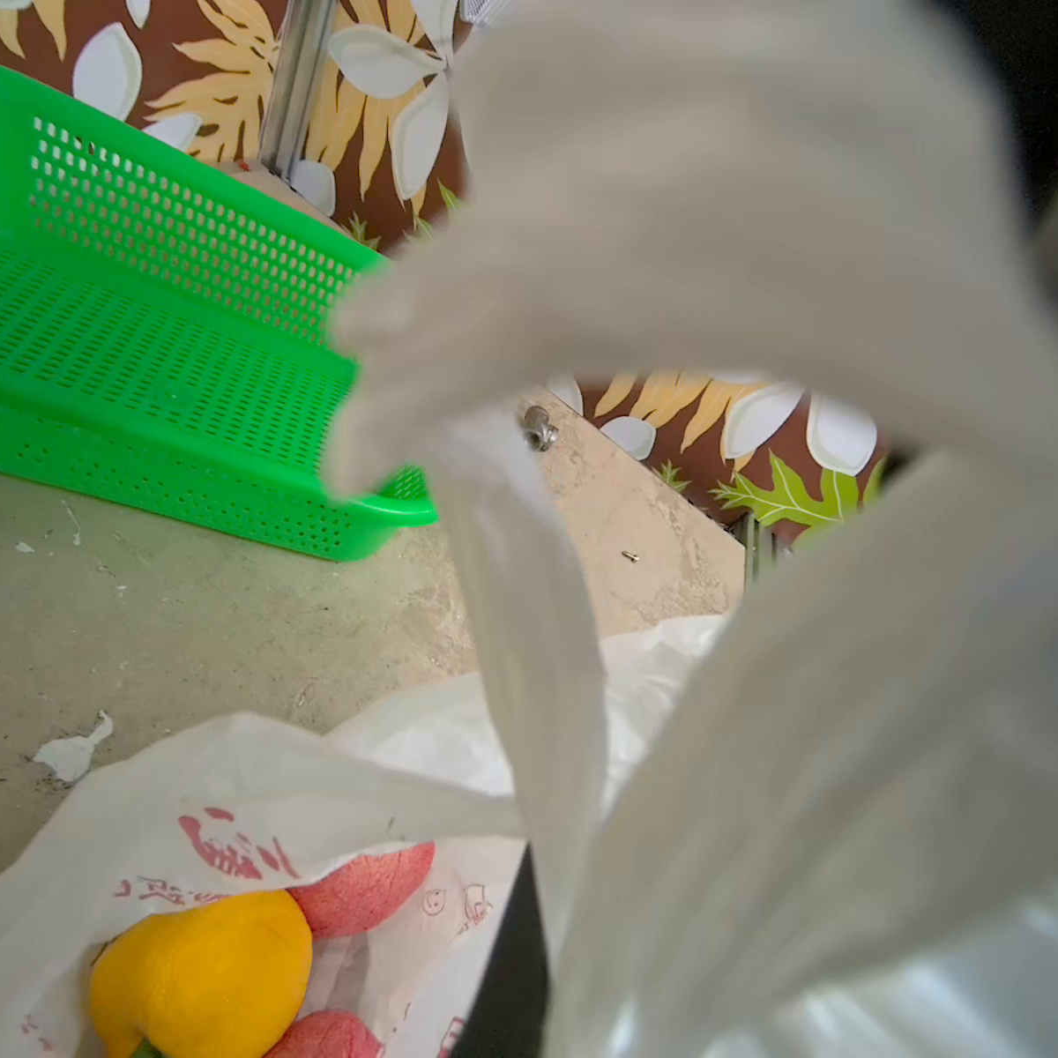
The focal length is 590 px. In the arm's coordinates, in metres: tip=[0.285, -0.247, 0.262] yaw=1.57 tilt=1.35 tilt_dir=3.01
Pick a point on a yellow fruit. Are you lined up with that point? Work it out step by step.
Yellow fruit: at (200, 982)
Going straight down, the gripper lands: below the picture
Error right in the picture: about -0.040 m
Error up in the picture: about 0.011 m
Picture right, in the arm's axes = (cos(yaw), sin(yaw)) = (cos(1.57), sin(1.57)) = (0.001, 1.000)
Picture up, in the arm's axes = (-sin(yaw), cos(yaw)) = (-1.000, 0.001)
Move = error right * picture right + error up * picture up = -0.040 * (0.001, 1.000) + 0.011 * (-1.000, 0.001) = (-0.011, -0.040) m
New position = tip + move = (0.285, -0.247) + (-0.011, -0.040) = (0.274, -0.287) m
Length of the move = sqrt((-0.011)^2 + (-0.040)^2) = 0.041 m
Lined up (within 0.02 m)? 0.041 >= 0.02, so no
